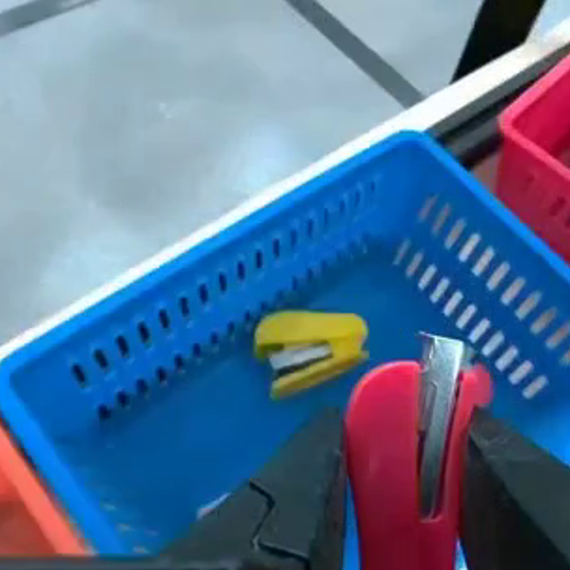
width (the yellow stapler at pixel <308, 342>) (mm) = 24
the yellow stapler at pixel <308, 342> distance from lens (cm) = 20.2
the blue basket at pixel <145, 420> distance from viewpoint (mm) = 193
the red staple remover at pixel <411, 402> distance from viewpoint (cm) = 9.2
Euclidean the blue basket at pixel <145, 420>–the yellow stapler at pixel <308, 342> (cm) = 5.8
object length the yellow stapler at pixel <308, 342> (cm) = 3.6
